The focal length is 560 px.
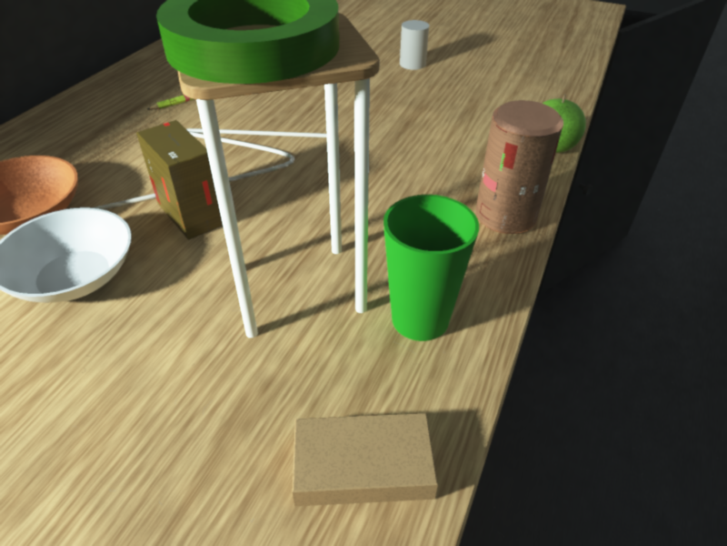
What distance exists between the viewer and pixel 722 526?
113.2cm

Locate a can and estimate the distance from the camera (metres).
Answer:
(517, 165), 0.532 metres

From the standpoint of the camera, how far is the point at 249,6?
0.390 metres

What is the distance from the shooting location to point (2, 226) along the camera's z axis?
1.793 feet

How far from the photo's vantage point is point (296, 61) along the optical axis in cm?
33.2

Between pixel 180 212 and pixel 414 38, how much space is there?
49.4 centimetres

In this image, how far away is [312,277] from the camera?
1.784 feet

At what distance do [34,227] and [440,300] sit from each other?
0.402 metres

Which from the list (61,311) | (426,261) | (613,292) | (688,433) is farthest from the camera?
(613,292)

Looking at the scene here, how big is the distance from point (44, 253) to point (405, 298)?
1.195ft

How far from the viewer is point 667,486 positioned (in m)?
1.193

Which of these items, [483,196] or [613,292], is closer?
[483,196]

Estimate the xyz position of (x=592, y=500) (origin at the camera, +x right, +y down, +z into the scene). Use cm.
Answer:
(47.8, 47.5, 116.9)

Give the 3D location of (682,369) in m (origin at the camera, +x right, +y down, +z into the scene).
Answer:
(0.807, 0.242, 1.417)

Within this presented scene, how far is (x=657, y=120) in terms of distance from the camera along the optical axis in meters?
1.436

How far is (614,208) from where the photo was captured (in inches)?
62.68

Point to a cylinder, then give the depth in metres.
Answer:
[413, 44], 0.861 metres

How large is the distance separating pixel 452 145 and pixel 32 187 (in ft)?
1.648

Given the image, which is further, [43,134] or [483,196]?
[43,134]
